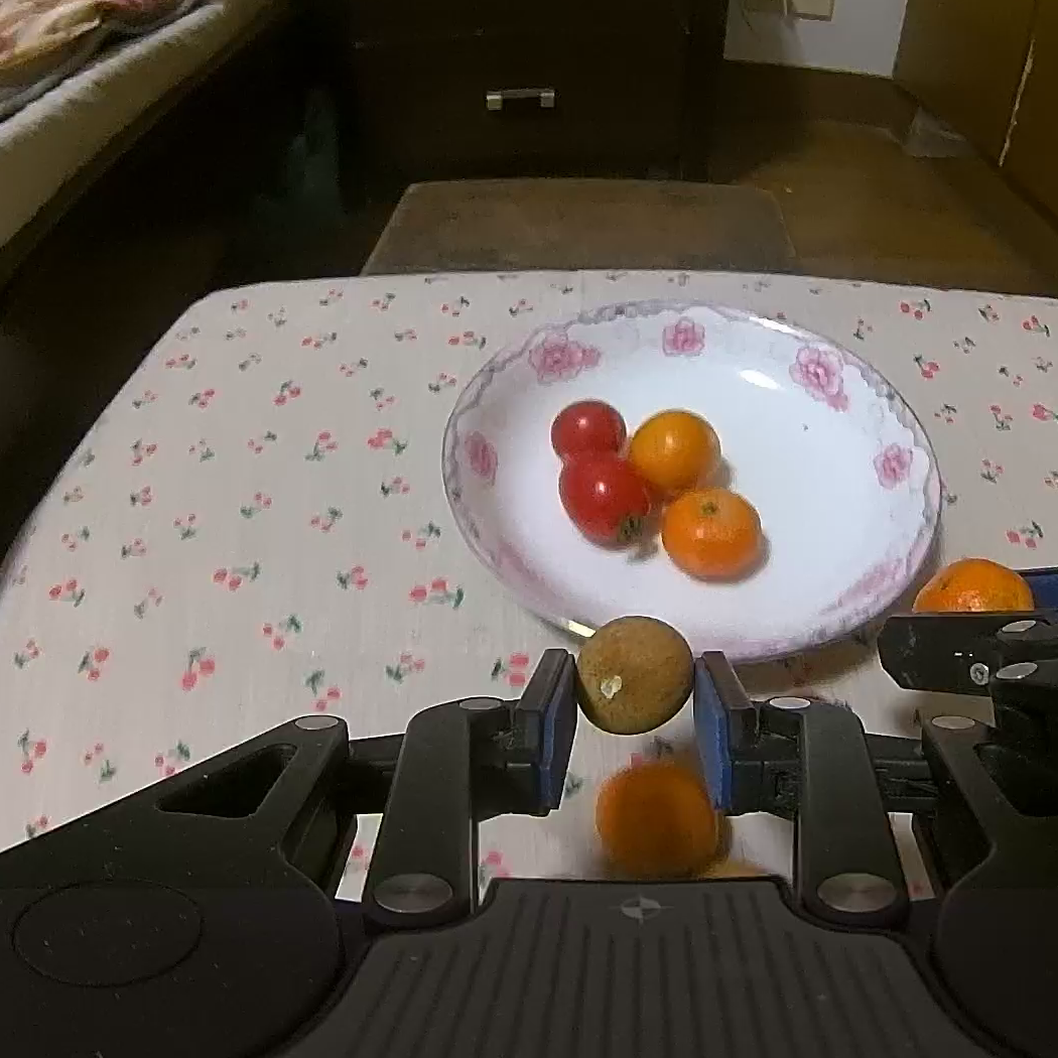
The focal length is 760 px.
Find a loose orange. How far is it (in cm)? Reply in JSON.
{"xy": [658, 819], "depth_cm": 18.9}
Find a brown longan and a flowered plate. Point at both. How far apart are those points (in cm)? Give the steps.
Brown longan: at (635, 673), depth ≈ 14.8 cm
Flowered plate: at (885, 461), depth ≈ 29.5 cm
Difference in the image plane ≈ 11.2 cm
Depth difference = 29.5 - 14.8 = 14.7 cm
Distance = √(difference in the image plane² + depth difference²) = √(11.2² + 14.7²) = 18.5 cm
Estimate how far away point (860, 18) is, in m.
1.217
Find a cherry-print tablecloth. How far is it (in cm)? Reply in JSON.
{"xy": [240, 522], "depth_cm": 28.1}
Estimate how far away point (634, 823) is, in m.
0.190
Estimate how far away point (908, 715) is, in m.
0.242
